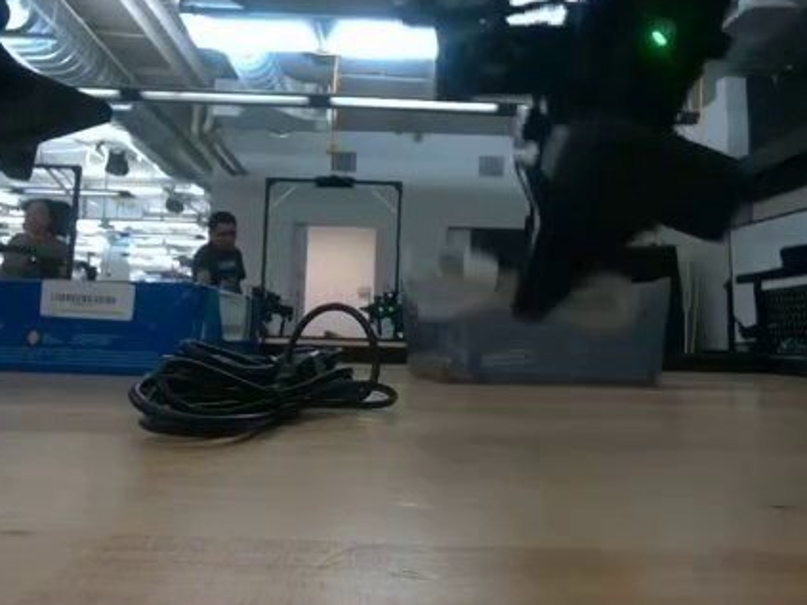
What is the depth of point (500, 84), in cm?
26.1
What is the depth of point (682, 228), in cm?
20.2
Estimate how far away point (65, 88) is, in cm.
40.5
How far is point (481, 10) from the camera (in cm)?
23.6
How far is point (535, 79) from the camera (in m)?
0.258
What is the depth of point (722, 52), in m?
0.249
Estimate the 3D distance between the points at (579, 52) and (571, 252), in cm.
8.7
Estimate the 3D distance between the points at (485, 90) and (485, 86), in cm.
0.2
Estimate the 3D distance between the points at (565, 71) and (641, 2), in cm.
3.8
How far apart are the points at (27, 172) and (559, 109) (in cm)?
40.8
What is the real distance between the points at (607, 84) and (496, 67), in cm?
4.9
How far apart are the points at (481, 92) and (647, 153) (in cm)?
8.7
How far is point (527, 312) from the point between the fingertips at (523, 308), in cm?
1.0
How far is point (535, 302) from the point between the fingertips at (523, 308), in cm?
1.4
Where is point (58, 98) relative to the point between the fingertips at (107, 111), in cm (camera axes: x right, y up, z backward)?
-2.5, 0.5, 1.6
